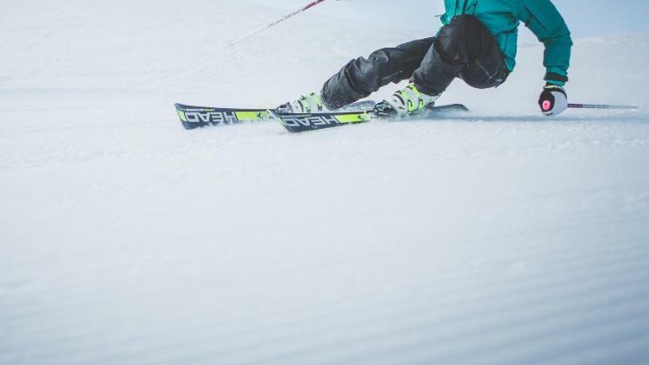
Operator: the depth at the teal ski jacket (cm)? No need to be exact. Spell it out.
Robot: two hundred fifteen centimetres
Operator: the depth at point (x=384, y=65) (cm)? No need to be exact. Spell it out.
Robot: two hundred thirty-one centimetres
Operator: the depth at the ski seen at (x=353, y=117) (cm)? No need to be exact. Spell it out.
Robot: two hundred twenty centimetres
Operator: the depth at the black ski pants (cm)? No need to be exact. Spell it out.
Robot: two hundred twenty-two centimetres
